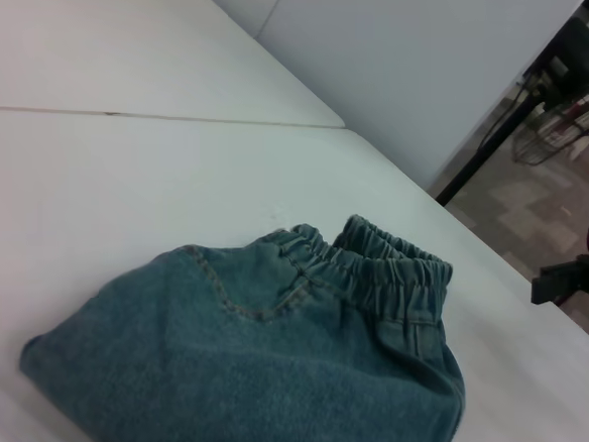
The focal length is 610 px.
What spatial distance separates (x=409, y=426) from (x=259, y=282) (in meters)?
0.134

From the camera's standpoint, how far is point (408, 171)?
3.098ft

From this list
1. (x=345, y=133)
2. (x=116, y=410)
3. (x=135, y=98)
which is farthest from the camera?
(x=345, y=133)

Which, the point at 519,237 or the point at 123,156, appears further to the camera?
the point at 519,237

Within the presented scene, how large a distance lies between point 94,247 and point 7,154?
0.290 feet

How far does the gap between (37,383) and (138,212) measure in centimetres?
16.9

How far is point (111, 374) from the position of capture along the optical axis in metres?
0.282

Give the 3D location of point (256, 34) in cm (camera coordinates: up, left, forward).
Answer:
(30.6, 6.2, 101.1)

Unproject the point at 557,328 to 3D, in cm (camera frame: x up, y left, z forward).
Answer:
(-12.5, -30.4, 72.3)

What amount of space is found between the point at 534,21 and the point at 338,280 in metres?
0.563

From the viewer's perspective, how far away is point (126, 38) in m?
0.674

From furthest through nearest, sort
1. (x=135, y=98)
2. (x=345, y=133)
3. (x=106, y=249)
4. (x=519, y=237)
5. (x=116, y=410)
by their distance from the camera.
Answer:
(x=519, y=237) > (x=345, y=133) > (x=135, y=98) > (x=106, y=249) > (x=116, y=410)

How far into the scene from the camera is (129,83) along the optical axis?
0.587 metres

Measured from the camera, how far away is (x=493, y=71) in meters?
0.863

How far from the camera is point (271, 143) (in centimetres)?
67.7

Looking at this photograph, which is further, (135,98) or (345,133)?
(345,133)

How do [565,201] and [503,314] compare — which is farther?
[565,201]

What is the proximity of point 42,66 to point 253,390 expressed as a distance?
1.168ft

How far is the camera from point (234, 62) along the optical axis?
2.742 ft

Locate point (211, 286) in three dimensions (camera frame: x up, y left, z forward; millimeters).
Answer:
(-39, 50, 371)

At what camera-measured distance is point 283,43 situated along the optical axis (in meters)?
0.993

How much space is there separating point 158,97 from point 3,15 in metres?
0.150

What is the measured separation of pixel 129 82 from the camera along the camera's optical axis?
589 millimetres
